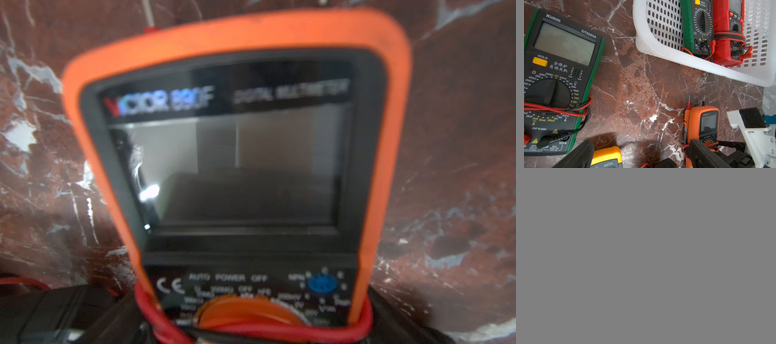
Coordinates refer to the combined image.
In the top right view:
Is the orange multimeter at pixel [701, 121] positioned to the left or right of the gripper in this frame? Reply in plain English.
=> Relative to the end effector, the orange multimeter at pixel [701, 121] falls on the right.
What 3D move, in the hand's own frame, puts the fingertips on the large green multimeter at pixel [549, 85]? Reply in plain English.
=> The end effector reaches the large green multimeter at pixel [549, 85] with its fingertips after moving 114 millimetres left, 34 millimetres up and 50 millimetres forward.
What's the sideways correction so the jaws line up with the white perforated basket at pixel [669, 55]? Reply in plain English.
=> The left/right gap between the gripper fingers and the white perforated basket at pixel [669, 55] measures 31 millimetres right.
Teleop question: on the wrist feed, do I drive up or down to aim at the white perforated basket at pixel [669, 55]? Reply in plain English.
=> As shown by the wrist cam, the gripper reaches the white perforated basket at pixel [669, 55] in aim by moving up.
